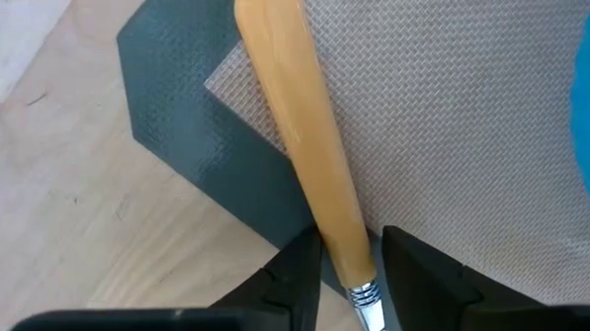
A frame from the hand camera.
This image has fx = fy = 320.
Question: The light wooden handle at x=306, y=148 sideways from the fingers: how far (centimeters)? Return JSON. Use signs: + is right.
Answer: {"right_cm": -1.3}

